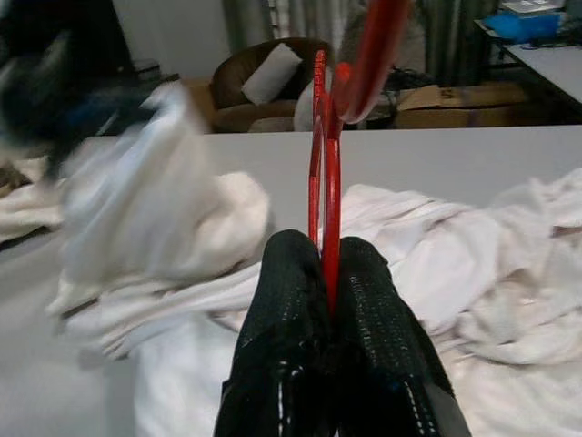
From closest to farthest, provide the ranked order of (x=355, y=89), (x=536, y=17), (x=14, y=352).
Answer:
1. (x=355, y=89)
2. (x=14, y=352)
3. (x=536, y=17)

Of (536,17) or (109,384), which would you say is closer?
(109,384)

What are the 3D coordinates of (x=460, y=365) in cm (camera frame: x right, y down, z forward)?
(11.7, 10.1, 25.3)

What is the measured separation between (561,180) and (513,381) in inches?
10.78

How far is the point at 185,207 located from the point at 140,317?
0.105m

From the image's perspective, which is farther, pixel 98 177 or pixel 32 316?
pixel 32 316

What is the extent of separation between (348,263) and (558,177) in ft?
1.723

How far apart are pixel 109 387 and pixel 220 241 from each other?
147mm

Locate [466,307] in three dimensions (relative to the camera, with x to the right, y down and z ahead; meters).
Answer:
(0.133, 0.067, 0.277)

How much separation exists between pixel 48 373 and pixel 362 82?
14.74 inches

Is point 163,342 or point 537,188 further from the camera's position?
point 537,188

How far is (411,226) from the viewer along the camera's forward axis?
0.364 meters

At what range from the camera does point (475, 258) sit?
1.004ft

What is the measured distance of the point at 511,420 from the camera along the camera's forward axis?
0.224 m

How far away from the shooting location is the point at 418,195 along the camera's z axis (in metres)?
0.428

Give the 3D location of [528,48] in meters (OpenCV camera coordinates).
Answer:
(0.712, -0.504, 1.091)

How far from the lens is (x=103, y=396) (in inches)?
11.56

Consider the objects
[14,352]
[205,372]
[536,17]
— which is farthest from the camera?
[536,17]

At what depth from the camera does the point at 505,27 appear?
1.175 metres

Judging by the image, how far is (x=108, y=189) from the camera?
0.863 ft

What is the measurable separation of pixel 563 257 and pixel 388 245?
0.139 m

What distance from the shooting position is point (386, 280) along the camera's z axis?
7.3cm

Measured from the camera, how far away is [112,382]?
0.303m
